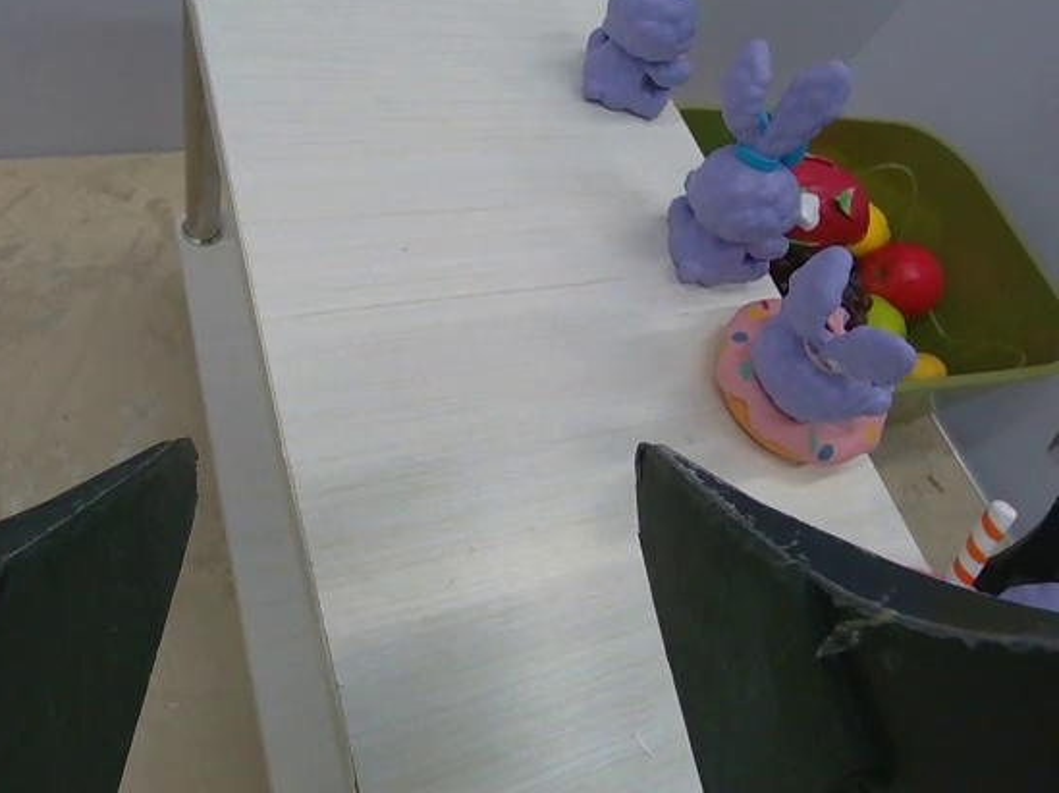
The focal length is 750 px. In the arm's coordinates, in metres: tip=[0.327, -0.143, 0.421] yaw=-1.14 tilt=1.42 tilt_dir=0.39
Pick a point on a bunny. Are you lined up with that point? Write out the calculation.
Bunny: at (637, 64)
Spot straight below the gripper: (360, 550)
Gap right in the image ≈ 0.096 m
Gap up in the image ≈ 0.196 m
Image right, in the arm's axes = (cos(yaw), sin(yaw)) = (cos(-1.14), sin(-1.14)) = (0.418, -0.909)
Image up, in the arm's axes = (-sin(yaw), cos(yaw)) = (0.909, 0.418)
Move = gap right × image right + gap up × image up = 0.096 × (0.418, -0.909) + 0.196 × (0.909, 0.418) = (0.218, -0.005) m
Goal = tip + move = (0.327, -0.143) + (0.218, -0.005) = (0.545, -0.148) m
Length of the move = √(0.218² + (-0.005)²) = 0.218 m
Lined up (within 0.02 m)? 0.218 ≥ 0.02, so no
